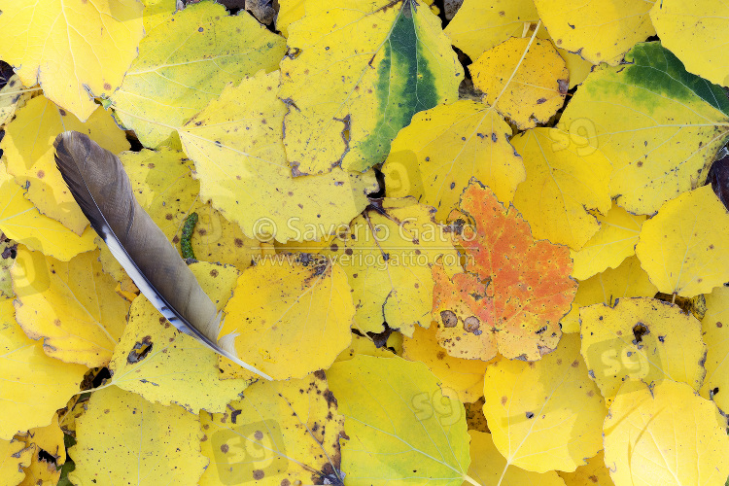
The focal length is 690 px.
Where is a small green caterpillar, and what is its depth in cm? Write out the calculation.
Position in the image: (189, 236)
Edges: (186, 258), (190, 214)
Apparent size = sqrt((190 - 186)^2 + (258 - 214)^2) = 44 px
Physical size ≈ 2.0 cm
Distance from the camera = focal length * physical size / apparent size = 690 * 2.0 / 44 = 31.4 cm
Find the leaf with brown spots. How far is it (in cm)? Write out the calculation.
Position in the image: (503, 286)
Edges: (487, 189), (508, 358)
Apparent size = sqrt((508 - 487)^2 + (358 - 189)^2) = 170 px
Physical size ≈ 7.5 cm
Distance from the camera = focal length * physical size / apparent size = 690 * 7.5 / 170 = 30.4 cm
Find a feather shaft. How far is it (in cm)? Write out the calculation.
Position in the image: (139, 242)
Edges: (59, 135), (265, 378)
Apparent size = sqrt((265 - 59)^2 + (378 - 135)^2) = 319 px
Physical size ≈ 13.2 cm
Distance from the camera = focal length * physical size / apparent size = 690 * 13.2 / 319 = 28.6 cm
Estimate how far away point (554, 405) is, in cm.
30.6
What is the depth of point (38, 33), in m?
0.280
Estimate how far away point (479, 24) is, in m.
0.311
